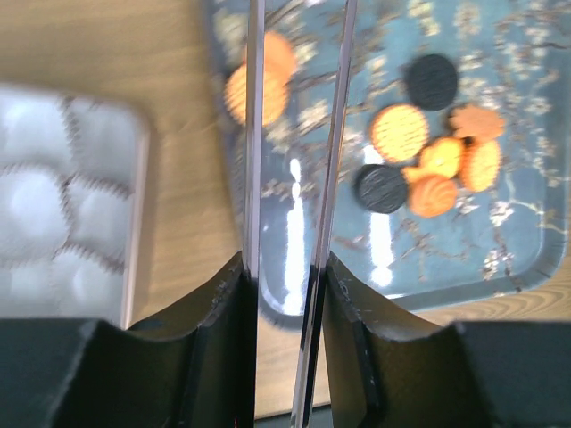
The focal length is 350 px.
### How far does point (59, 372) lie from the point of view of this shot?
~3.3 cm

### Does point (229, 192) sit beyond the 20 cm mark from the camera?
yes

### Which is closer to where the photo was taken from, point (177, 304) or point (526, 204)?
point (177, 304)

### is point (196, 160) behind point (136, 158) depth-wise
yes

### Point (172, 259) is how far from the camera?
~31.6 cm

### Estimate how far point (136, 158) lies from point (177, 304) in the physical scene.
~18.4 cm

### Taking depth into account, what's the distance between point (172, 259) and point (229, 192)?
~8.1 cm

